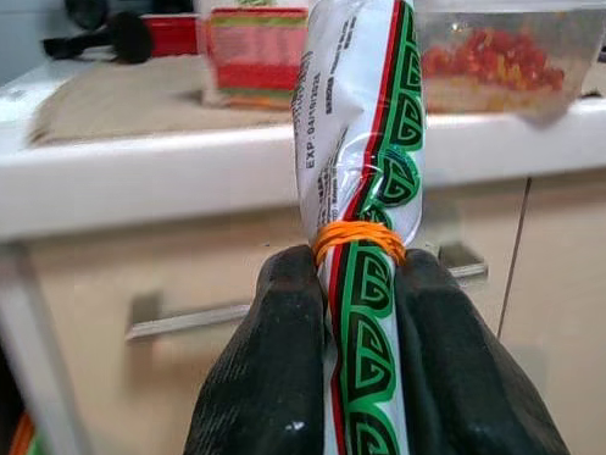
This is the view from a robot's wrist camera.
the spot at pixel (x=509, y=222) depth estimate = 30.0 centimetres.
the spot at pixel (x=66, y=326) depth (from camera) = 25.5 centimetres.
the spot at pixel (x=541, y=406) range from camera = 6.1 centimetres.
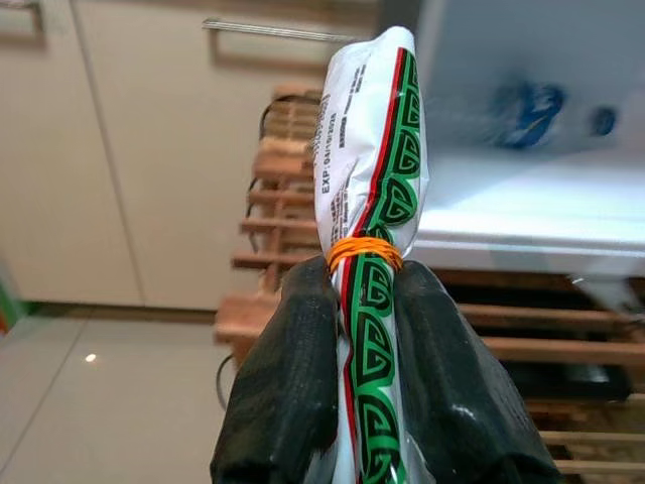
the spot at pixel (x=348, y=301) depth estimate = 7.7 centimetres.
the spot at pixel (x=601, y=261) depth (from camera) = 34.1 centimetres.
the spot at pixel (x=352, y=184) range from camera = 9.9 centimetres.
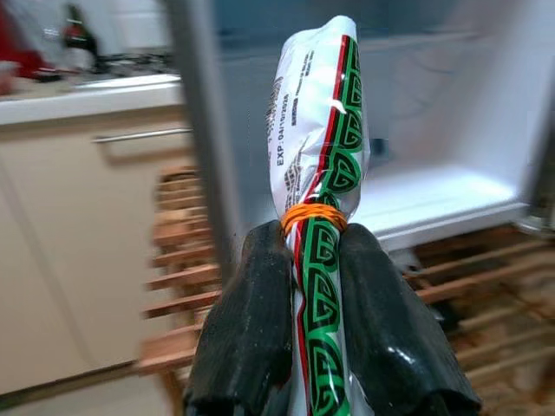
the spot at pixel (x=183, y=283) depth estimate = 41.5 centimetres.
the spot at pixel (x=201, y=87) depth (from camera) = 29.0 centimetres.
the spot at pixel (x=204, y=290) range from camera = 41.5 centimetres.
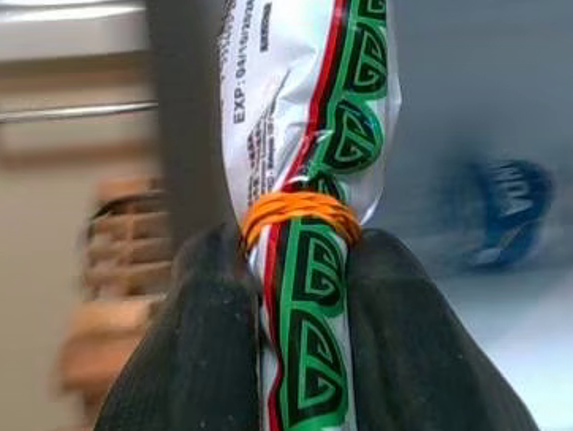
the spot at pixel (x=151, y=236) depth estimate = 54.1 centimetres.
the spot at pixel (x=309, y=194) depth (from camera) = 8.7 centimetres.
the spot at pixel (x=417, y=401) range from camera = 6.2 centimetres.
